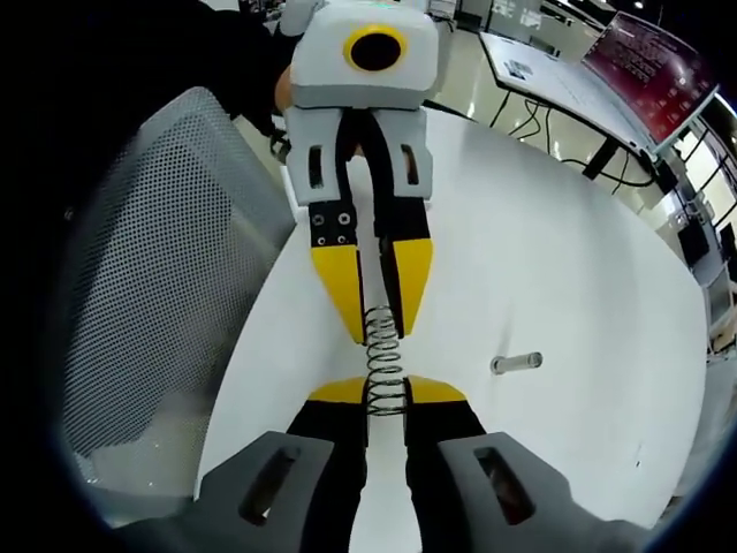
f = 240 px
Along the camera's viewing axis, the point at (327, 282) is 11.0 centimeters out.
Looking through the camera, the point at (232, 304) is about 22.7 centimeters away.
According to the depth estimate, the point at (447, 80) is 177.8 centimeters from the camera.
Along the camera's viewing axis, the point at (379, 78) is 9.4 centimeters out.
